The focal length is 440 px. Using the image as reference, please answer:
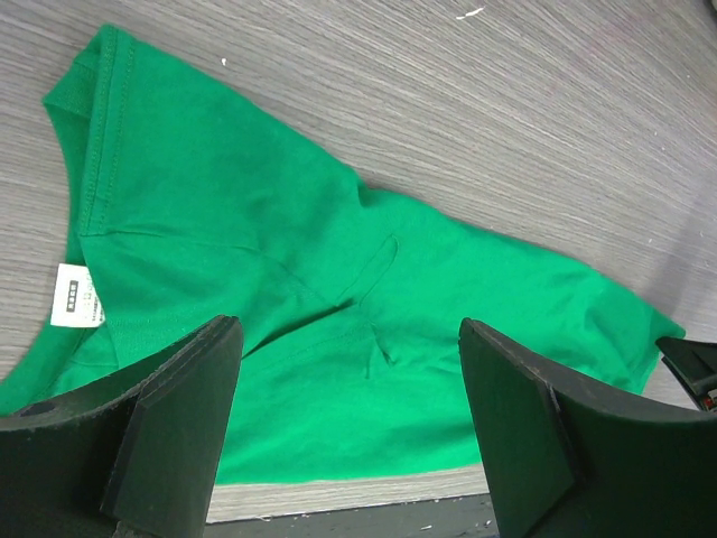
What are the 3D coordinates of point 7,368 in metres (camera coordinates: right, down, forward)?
(-0.177, 0.048, 0.218)

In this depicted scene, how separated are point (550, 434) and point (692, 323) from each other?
0.590 meters

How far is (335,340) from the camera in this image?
0.270m

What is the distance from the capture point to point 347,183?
0.771ft

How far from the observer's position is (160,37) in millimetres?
206

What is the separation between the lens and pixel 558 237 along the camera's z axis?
14.79 inches

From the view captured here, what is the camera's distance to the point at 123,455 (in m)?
0.072

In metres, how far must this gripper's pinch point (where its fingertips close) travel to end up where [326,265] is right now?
0.104

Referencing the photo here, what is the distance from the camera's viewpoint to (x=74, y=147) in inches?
7.84

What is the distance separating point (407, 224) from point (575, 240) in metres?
0.198

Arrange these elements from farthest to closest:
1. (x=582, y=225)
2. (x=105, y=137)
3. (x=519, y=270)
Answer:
(x=582, y=225) → (x=519, y=270) → (x=105, y=137)

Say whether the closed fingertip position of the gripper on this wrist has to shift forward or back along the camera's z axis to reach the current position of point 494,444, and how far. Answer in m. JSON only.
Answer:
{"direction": "back", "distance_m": 0.038}

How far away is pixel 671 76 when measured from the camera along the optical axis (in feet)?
1.254

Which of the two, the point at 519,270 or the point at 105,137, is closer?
the point at 105,137

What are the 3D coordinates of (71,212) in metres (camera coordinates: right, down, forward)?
(-0.138, -0.028, 0.208)

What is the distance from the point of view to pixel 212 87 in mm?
200

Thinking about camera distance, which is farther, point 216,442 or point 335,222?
point 335,222

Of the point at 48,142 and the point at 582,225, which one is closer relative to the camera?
the point at 48,142

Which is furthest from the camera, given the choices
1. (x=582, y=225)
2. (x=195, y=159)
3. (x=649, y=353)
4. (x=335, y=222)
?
(x=649, y=353)

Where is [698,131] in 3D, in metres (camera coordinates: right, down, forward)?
(0.331, -0.136, 0.424)

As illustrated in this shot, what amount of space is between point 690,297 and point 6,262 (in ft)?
2.095

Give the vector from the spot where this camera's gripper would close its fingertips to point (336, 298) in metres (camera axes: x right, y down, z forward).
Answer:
(-0.010, -0.002, 0.115)

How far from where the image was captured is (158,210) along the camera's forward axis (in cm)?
21.4

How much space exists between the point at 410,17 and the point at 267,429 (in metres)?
0.271

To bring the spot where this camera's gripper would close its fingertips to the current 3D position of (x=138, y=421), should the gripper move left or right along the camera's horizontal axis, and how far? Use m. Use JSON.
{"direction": "left", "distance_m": 0.035}

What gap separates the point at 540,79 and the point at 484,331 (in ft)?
0.878

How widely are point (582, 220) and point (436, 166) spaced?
0.552ft
